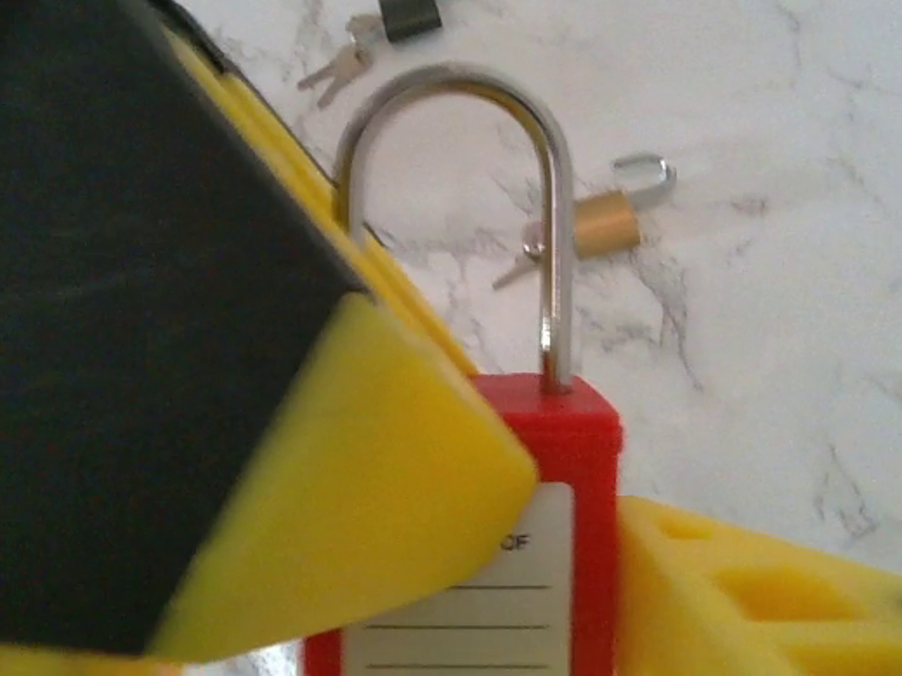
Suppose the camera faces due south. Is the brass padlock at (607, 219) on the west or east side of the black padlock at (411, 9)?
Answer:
West
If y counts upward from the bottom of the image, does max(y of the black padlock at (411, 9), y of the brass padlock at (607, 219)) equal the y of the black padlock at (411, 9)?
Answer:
Yes
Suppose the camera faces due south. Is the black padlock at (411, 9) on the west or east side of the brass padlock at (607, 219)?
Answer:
East
